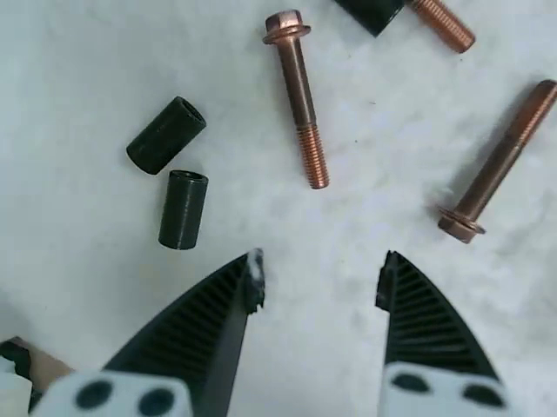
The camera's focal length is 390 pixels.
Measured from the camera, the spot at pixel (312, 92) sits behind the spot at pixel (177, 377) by 93 mm.
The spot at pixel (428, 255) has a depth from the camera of 183 mm.
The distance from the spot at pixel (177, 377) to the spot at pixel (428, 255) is 135 mm.
